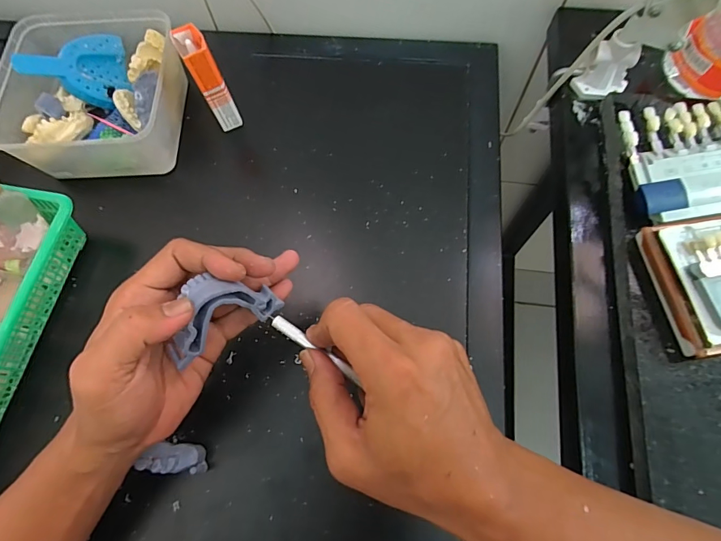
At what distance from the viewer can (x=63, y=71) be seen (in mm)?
398

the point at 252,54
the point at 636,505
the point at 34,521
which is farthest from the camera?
the point at 252,54

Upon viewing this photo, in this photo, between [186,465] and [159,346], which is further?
[186,465]

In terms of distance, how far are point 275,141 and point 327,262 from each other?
0.506ft

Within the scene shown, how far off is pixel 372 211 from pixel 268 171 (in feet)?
0.40

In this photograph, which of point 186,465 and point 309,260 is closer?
point 186,465

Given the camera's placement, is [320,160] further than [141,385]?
Yes

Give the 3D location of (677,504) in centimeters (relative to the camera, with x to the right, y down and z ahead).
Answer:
(19.5, 14.4, 25.0)

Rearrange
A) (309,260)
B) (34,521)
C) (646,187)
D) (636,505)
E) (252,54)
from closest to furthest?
(636,505) < (34,521) < (646,187) < (309,260) < (252,54)

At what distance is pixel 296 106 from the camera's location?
17.90 inches

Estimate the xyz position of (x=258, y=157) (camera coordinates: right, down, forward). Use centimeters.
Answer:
(-10.9, -12.2, 43.7)

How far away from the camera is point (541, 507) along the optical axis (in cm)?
20.7

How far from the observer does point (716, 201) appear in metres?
0.31

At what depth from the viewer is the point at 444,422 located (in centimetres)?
20.4

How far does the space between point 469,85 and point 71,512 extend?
0.51 m

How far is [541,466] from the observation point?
223 millimetres

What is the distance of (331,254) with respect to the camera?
39.4 cm

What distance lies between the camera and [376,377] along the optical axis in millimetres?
199

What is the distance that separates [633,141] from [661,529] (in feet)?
0.87

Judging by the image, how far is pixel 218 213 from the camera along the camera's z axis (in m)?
0.42

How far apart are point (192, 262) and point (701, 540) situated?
31.4 centimetres

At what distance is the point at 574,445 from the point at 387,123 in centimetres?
34.6

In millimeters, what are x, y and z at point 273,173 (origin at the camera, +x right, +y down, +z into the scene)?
(-92, -102, 429)
